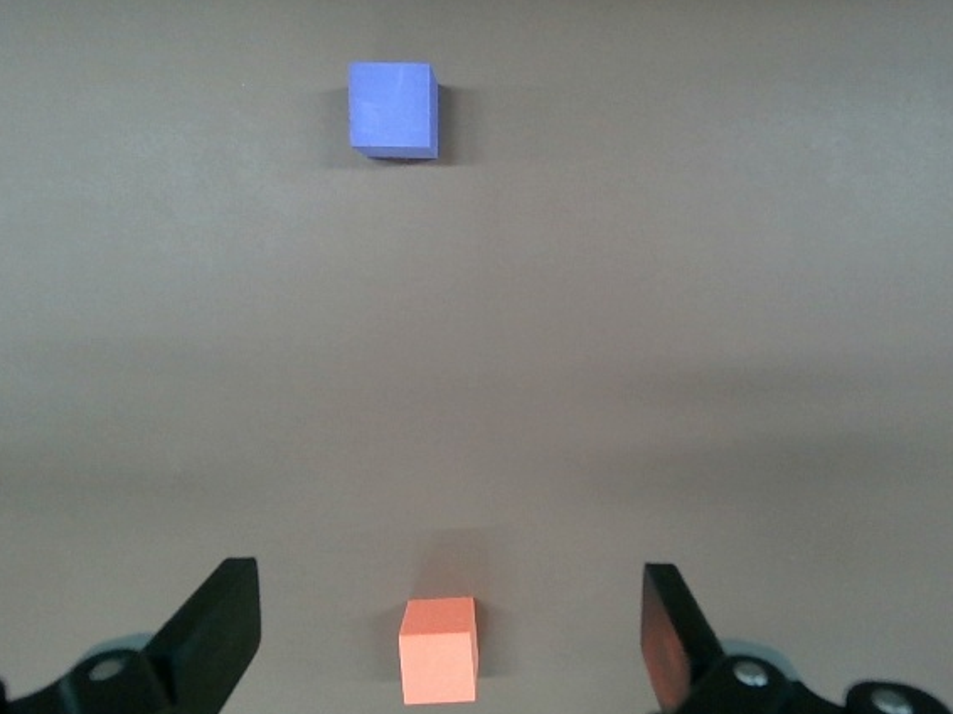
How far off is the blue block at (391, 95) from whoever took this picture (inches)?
18.6
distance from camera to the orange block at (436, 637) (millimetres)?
541
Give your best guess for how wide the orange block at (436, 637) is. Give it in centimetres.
6.5
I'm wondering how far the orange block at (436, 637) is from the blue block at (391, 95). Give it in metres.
0.432
